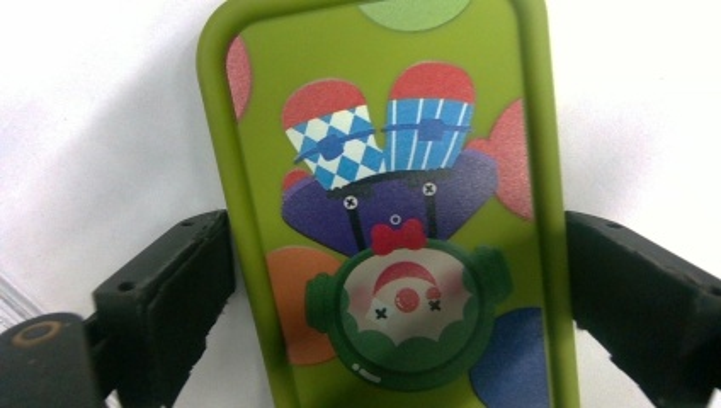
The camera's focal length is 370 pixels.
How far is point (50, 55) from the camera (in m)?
0.093
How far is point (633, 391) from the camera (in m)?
0.107
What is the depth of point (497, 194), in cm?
7.7
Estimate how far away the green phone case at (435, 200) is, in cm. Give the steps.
Physical span ≈ 6.9 cm
Endpoints: (231, 217), (560, 190)
Span in pixels = √((560 - 231)² + (217 - 190)²) = 330 px
Distance = focal length · physical span / span in pixels = 370 · 6.9 / 330 = 7.7 cm
